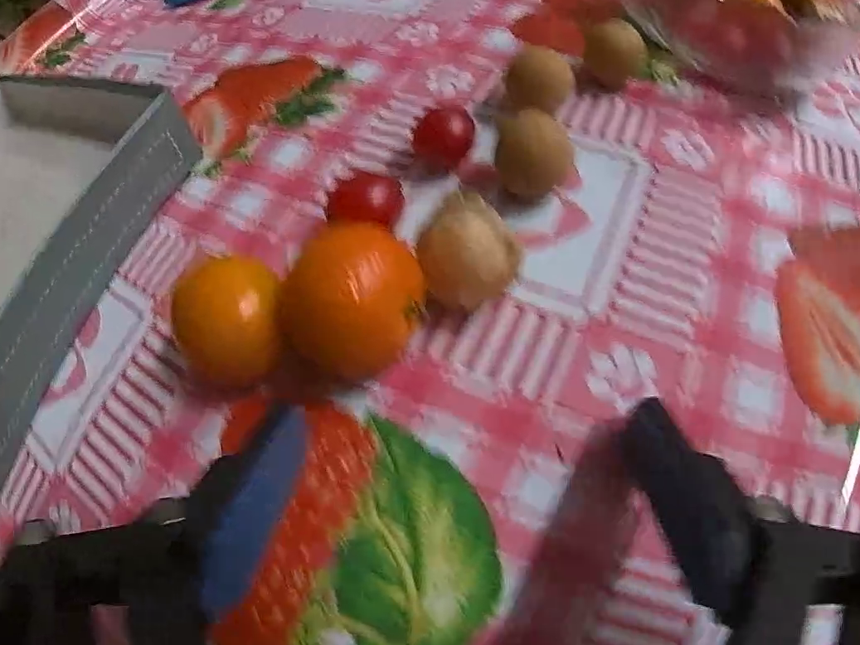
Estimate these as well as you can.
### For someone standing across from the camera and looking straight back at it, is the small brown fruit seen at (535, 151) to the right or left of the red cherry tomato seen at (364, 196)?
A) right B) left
B

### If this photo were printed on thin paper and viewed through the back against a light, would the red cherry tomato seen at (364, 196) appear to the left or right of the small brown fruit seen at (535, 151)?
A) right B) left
A

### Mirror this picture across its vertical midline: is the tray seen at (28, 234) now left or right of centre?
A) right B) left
A

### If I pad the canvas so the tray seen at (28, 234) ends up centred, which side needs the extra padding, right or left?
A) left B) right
A

